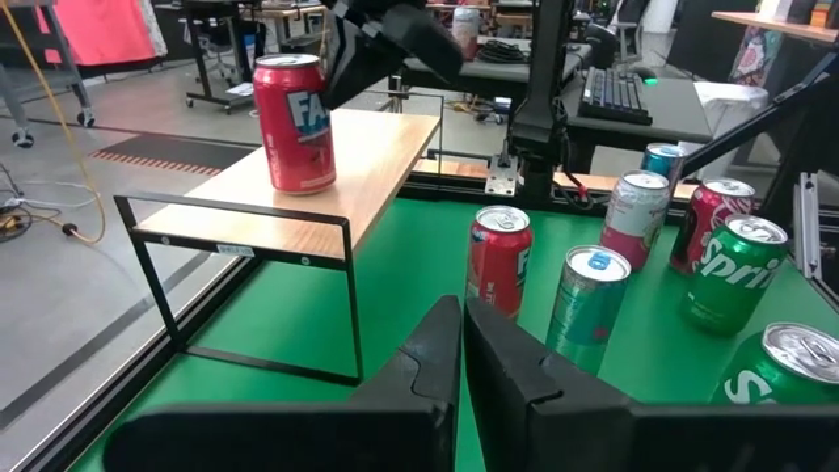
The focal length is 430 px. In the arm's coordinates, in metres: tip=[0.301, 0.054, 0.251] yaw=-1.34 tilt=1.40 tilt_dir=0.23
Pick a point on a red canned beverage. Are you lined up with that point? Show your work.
Red canned beverage: at (294, 121)
Where the gripper would land if lowered straight down: below the image
Error right in the image: about -0.123 m
Error up in the image: about 0.288 m
Image right, in the arm's axes = (cos(yaw), sin(yaw)) = (cos(-1.34), sin(-1.34)) = (0.229, -0.973)
Image up, in the arm's axes = (-sin(yaw), cos(yaw)) = (0.973, 0.229)
Move = error right * image right + error up * image up = -0.123 * (0.229, -0.973) + 0.288 * (0.973, 0.229) = (0.252, 0.186) m
Goal = tip + move = (0.301, 0.054) + (0.252, 0.186) = (0.553, 0.240) m
Length of the move = sqrt(0.252^2 + 0.186^2) = 0.313 m
Lined up (within 0.02 m)? 0.313 >= 0.02, so no
